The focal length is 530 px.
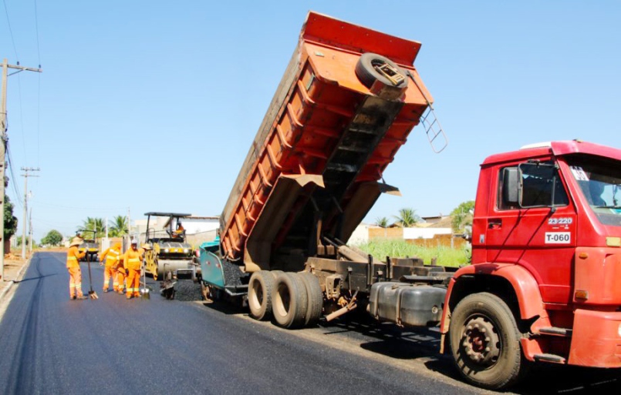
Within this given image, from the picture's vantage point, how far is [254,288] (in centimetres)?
928

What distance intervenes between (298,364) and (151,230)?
14656mm

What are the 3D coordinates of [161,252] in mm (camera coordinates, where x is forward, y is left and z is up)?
(16688, 4699, -1729)

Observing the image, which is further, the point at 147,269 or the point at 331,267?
the point at 147,269

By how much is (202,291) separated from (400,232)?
1268 inches

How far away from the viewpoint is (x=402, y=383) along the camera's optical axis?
5176 millimetres

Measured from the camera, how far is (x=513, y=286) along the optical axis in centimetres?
487

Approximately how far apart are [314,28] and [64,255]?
52.1m

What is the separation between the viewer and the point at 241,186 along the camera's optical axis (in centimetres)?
918

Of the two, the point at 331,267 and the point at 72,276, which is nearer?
the point at 331,267

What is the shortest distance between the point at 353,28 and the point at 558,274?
429 centimetres

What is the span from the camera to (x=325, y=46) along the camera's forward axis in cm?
720

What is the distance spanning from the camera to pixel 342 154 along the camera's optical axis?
8086mm

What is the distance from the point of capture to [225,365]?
5938 millimetres

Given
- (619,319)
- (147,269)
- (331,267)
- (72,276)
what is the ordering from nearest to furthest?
(619,319) → (331,267) → (72,276) → (147,269)

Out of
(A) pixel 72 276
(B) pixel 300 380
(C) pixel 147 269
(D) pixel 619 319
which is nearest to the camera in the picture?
(D) pixel 619 319

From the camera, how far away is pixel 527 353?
4.61 metres

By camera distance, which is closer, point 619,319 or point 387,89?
point 619,319

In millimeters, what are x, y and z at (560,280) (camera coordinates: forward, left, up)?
(4672, -2208, -736)

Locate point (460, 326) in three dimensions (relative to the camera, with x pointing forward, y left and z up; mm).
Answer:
(5309, -1503, -1293)

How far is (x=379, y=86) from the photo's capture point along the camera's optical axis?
6.98 m

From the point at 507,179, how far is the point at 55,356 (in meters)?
5.55

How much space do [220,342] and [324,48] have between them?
4.26 meters
